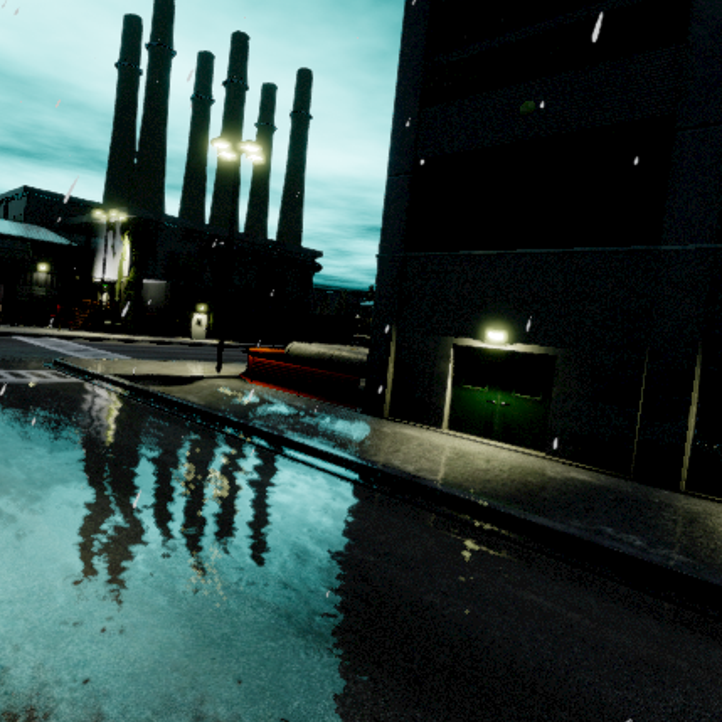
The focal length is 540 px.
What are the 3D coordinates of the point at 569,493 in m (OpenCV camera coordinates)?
(4.13, 2.66, 11.02)

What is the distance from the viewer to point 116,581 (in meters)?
5.46

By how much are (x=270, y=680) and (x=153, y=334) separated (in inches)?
1956

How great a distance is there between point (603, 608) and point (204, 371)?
2007 centimetres

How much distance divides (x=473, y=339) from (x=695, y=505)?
643cm

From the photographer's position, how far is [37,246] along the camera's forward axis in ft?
155

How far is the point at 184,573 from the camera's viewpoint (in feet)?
19.1

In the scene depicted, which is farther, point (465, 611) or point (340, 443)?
point (340, 443)

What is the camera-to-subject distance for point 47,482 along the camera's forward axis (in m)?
8.11

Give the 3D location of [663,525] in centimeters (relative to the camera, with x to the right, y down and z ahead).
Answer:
(528, 290, 978)

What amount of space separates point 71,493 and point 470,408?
34.6 feet

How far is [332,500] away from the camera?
8.83 metres

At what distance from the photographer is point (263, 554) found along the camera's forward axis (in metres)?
6.52

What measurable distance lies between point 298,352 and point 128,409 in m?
8.33

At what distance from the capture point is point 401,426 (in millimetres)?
15831

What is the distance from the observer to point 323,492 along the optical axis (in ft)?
30.2

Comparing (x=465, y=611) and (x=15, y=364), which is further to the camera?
(x=15, y=364)

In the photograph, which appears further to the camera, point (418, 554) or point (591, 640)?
point (418, 554)

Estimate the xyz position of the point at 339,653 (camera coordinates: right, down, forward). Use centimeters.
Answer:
(-20, 256, 474)

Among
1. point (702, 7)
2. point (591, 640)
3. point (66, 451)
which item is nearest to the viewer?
point (591, 640)

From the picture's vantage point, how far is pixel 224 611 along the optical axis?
5163 millimetres

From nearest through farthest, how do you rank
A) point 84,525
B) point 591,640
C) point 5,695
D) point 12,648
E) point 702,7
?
point 5,695 → point 12,648 → point 591,640 → point 84,525 → point 702,7

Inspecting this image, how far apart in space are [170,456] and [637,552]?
7.92 metres
